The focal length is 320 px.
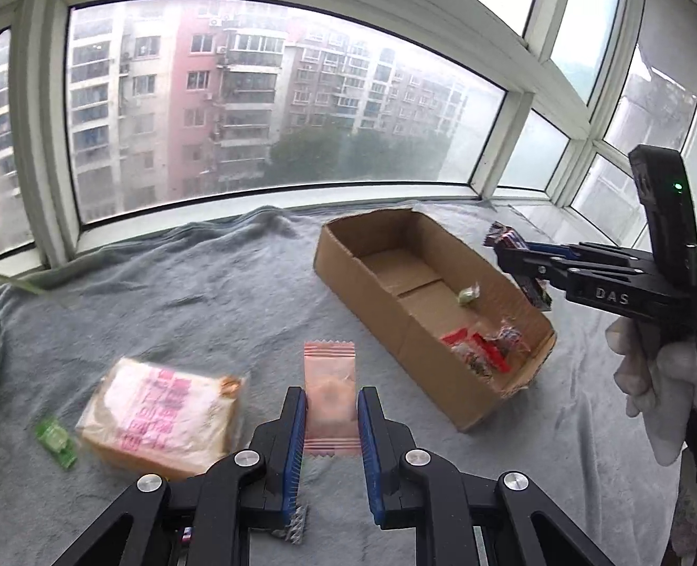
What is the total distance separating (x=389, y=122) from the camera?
0.510m

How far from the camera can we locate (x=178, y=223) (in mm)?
362

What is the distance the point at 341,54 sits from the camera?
0.373m

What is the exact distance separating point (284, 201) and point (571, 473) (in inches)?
19.92

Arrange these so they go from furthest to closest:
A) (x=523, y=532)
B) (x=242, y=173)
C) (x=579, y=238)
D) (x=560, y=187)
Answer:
1. (x=560, y=187)
2. (x=579, y=238)
3. (x=242, y=173)
4. (x=523, y=532)

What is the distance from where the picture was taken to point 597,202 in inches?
41.81

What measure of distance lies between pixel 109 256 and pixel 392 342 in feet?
1.071

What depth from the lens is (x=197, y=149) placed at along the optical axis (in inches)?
13.88

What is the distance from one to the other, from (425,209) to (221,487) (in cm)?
60.9

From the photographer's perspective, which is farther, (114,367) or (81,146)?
(81,146)

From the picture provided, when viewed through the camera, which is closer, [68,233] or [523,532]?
[523,532]

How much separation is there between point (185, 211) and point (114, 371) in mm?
255

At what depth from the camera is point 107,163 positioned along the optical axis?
28.3 cm

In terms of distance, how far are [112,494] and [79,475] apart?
0.032 meters

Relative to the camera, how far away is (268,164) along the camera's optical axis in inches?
17.08

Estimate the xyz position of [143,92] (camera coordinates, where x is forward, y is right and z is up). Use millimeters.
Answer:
(260, -222, 221)

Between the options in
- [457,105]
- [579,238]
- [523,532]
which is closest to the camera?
[523,532]

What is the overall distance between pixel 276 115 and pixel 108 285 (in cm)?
30.0

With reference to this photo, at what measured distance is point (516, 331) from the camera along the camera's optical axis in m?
0.321

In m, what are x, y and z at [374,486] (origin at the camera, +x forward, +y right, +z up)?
(0.066, 0.007, -0.048)

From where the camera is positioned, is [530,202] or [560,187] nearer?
[530,202]

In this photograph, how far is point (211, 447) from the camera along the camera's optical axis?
161mm

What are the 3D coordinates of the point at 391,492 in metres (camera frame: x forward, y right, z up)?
(0.063, 0.011, -0.048)
